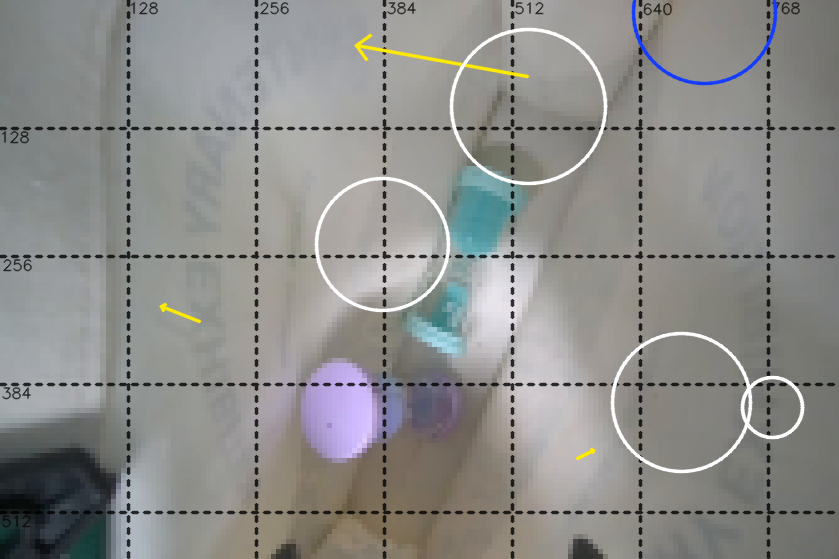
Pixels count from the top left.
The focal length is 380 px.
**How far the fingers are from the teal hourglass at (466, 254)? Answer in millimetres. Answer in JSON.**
{"answer_mm": 181}

